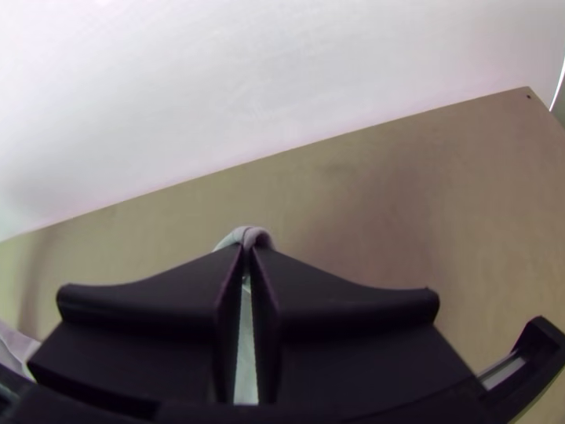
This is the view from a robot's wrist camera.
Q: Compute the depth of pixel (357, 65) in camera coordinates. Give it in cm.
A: Roughly 23.2 centimeters.
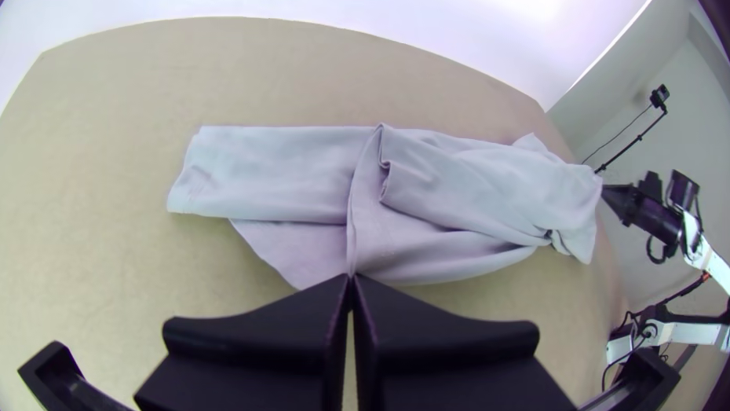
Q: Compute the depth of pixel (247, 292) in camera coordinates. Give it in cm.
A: Roughly 15.4 centimeters.
